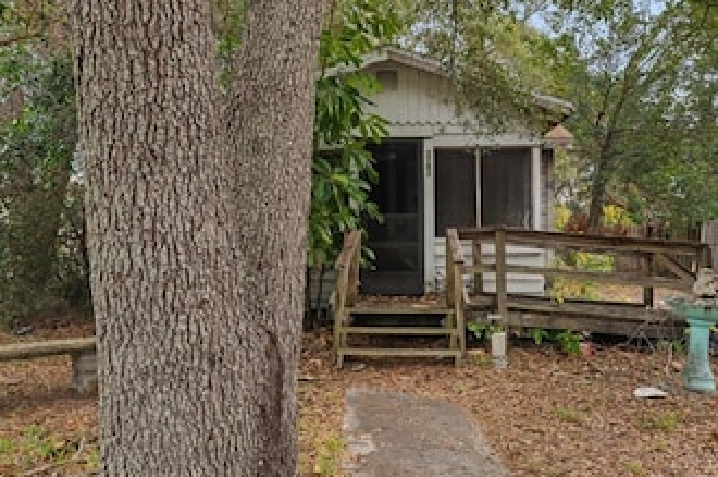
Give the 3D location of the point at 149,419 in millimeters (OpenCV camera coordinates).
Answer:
(-683, 587, 1979)

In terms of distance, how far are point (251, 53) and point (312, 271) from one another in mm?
5204

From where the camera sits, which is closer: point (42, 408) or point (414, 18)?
point (42, 408)

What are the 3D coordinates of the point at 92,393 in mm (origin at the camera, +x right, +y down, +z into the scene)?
(-2092, 1212, 4780)

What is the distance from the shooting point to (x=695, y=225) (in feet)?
49.4

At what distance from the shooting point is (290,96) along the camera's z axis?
2267 mm

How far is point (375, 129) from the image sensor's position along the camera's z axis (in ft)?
20.7

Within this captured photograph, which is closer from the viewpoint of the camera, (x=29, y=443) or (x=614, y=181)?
(x=29, y=443)

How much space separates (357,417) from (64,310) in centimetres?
545

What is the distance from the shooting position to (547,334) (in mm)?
6779

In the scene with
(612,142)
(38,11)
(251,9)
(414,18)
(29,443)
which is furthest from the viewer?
(612,142)

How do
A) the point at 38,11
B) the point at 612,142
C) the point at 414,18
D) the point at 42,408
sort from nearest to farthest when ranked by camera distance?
the point at 42,408, the point at 38,11, the point at 414,18, the point at 612,142

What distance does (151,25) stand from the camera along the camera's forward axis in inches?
72.5

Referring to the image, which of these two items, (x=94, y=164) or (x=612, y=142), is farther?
(x=612, y=142)

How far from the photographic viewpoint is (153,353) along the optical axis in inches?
76.6

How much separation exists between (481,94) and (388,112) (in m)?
1.52

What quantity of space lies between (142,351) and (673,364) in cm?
550

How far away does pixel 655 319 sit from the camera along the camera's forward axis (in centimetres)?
644

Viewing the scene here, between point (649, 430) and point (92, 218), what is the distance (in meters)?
3.86

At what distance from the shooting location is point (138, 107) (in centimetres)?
186

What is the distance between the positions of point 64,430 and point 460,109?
5.14m

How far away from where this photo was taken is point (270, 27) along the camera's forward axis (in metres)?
2.28

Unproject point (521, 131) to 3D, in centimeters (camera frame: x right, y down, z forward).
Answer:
(201, -132, 752)
